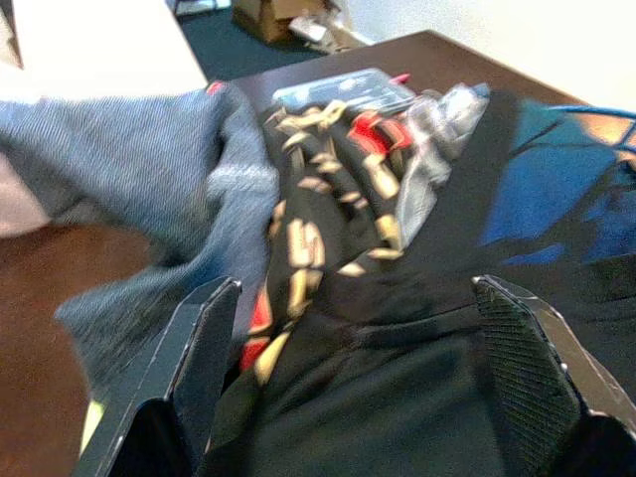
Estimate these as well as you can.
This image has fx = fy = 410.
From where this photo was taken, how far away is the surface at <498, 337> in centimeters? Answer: 9.7
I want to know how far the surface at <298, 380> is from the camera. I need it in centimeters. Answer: 12.7
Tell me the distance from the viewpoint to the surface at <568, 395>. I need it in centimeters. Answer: 6.9
